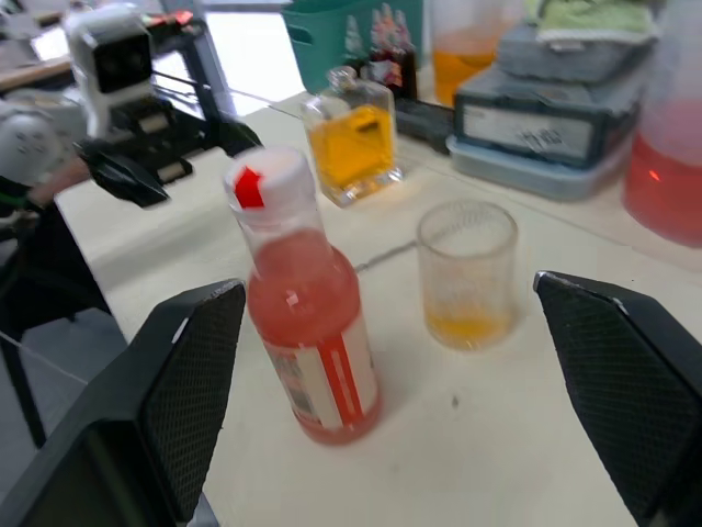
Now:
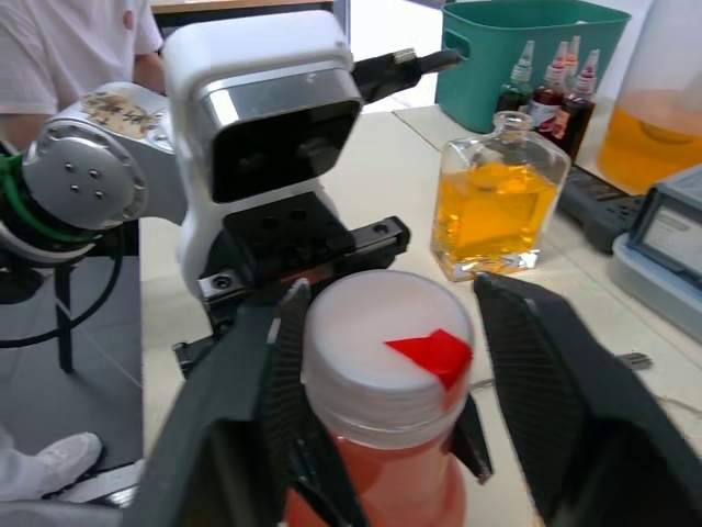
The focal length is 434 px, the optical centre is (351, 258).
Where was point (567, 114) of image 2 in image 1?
[397, 64]
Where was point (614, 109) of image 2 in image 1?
[433, 53]
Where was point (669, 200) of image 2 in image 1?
[466, 98]
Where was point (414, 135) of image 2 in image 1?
[289, 118]
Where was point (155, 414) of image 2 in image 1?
hidden
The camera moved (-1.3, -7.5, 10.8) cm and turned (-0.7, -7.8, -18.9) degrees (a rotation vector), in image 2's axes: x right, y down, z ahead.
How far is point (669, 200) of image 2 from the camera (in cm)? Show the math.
Same point in image 1: (466, 98)
Lens distortion: small
Corrected for the turn = (466, 98) rotated by (0.7, 7.8, 18.9) degrees = (582, 142)
Shift in x = 582 - 669 = -87 px
Pixels from centre = 582 - 351 = 231 px
Depth = (focal length * move right - pixels from centre * move ahead) / shift = (434 * (-1.3) - 231 * 10.8) / (-87) = (-564.2 - 2494.8) / (-87) = -3059 / (-87) = 35.2 cm
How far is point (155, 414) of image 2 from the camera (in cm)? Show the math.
Same point in image 1: hidden, so can't triangulate
Estimated depth ≈ 27.7 cm
